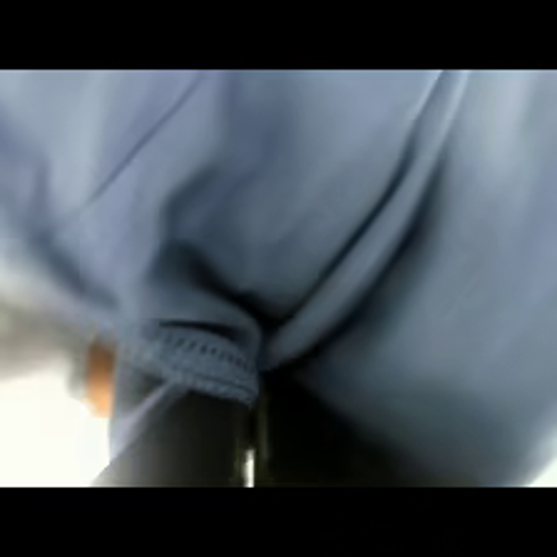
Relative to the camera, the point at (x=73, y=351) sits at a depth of 156 millimeters.
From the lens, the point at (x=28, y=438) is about 155 millimeters away.
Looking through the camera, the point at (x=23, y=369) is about 149 millimeters away.
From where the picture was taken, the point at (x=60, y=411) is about 159 millimeters away.
